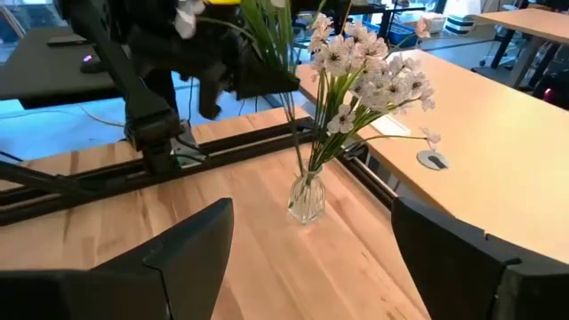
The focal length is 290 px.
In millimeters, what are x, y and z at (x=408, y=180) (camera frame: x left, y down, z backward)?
(-265, 43, -642)

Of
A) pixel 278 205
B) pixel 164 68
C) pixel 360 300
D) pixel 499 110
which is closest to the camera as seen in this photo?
pixel 164 68

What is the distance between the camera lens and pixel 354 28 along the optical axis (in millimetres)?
311

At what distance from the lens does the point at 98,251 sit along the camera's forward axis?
454mm

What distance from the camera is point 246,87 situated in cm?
35.4

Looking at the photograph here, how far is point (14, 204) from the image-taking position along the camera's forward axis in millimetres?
508

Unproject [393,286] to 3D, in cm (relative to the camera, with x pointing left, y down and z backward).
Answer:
(-15.7, 19.2, -43.6)

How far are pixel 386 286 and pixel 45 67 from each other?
1.07 metres

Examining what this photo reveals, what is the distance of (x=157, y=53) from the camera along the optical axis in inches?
13.22

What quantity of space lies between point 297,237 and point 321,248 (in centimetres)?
4.4

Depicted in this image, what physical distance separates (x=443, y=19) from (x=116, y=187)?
5.07 meters

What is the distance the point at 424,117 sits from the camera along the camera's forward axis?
2.802 feet

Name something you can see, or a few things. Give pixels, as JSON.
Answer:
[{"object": "clear glass vase", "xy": [306, 197]}]

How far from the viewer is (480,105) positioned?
946mm

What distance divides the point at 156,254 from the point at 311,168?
1.312 ft

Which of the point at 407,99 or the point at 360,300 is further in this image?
the point at 360,300

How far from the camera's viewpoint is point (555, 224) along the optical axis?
551mm

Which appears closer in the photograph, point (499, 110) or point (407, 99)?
point (407, 99)
